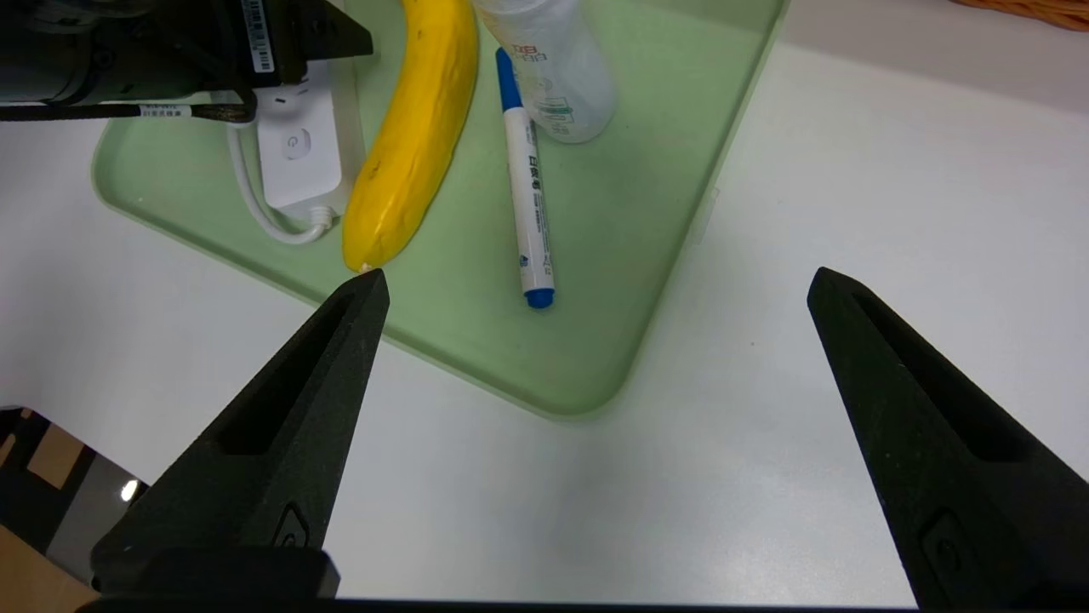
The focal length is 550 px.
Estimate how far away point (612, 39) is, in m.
0.304
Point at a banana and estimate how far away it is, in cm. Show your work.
Location: (402, 173)
Edge pixels: (381, 127), (454, 147)
Apparent size = sqrt((454 - 381)**2 + (147 - 127)**2) = 76 px
Real size ~ 3.9 cm
Distance from the camera = focal length * real size / apparent size = 550 * 3.9 / 76 = 28.2 cm
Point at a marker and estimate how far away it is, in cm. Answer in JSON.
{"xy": [523, 164], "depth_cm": 28.8}
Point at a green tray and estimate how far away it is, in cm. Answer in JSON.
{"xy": [550, 358], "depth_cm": 28.6}
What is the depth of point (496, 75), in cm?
31.6
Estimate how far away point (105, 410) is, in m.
0.346
